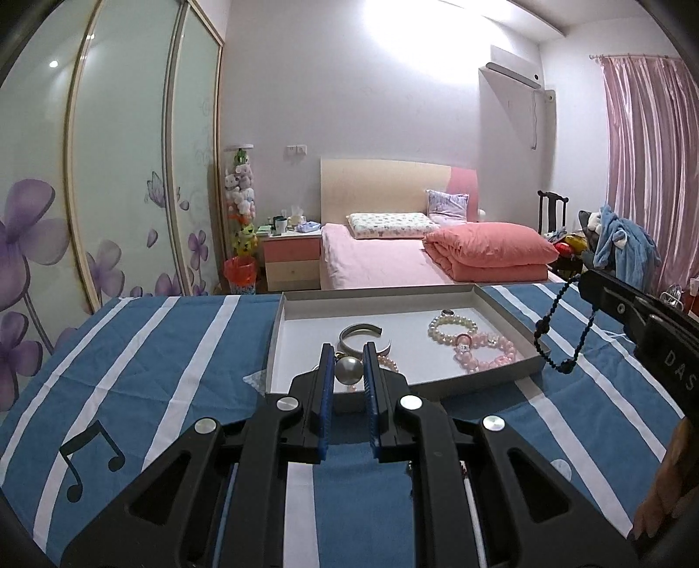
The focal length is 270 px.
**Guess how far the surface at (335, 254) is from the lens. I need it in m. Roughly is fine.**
1.58 m

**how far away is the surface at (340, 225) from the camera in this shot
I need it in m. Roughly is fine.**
2.19 m

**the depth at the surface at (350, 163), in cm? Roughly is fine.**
205 cm

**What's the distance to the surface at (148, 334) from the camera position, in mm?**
321 mm

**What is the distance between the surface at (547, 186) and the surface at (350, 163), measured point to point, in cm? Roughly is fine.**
233 cm

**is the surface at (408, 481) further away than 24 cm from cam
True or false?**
false

